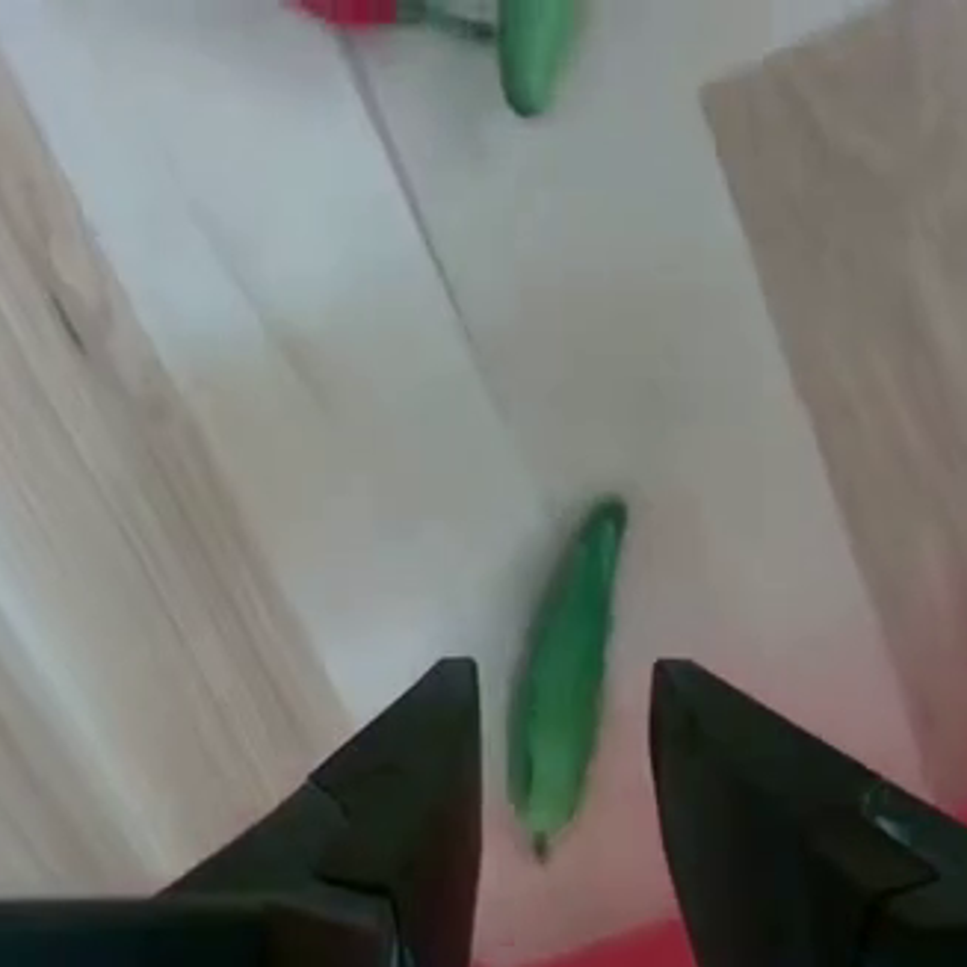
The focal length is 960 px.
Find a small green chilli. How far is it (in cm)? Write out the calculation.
Position in the image: (563, 669)
Edges: (521, 671), (600, 681)
Size in the image = √((600 - 521)² + (681 - 671)²) = 80 px
Actual size ≈ 1.3 cm
Depth = focal length × actual size / size in the image = 960 × 1.3 / 80 = 15.6 cm
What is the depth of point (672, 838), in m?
0.10
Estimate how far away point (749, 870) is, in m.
0.08
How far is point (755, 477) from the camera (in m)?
0.15
